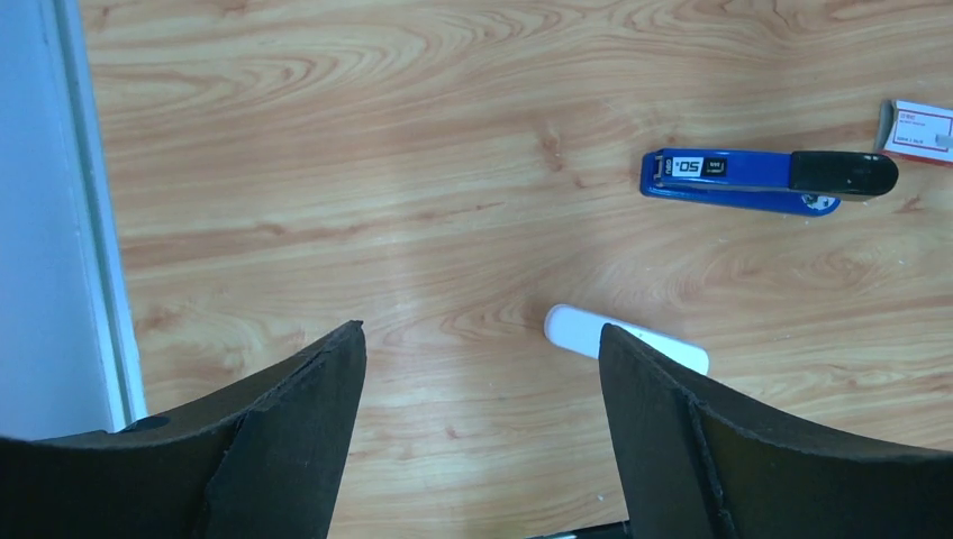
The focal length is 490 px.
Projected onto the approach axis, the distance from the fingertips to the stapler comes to 6.4 inches.
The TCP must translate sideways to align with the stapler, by 8.0 inches to the right.
